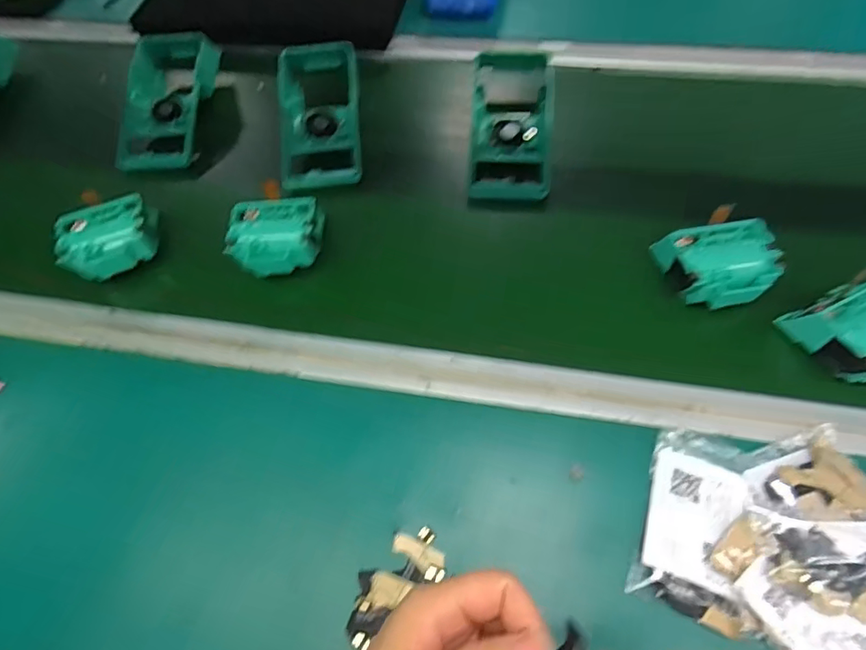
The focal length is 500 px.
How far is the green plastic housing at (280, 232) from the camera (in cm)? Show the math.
Edges: (224, 236), (323, 235)
Actual size ≈ 8.9 cm
Apparent size = √((323 - 224)² + (236 - 235)²) = 99 px
Depth = focal length × actual size / apparent size = 500 × 8.9 / 99 = 44.9 cm
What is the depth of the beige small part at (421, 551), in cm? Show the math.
Edges: (393, 539), (444, 567)
Actual size ≈ 3.9 cm
Apparent size = √((444 - 393)² + (567 - 539)²) = 58 px
Depth = focal length × actual size / apparent size = 500 × 3.9 / 58 = 33.6 cm
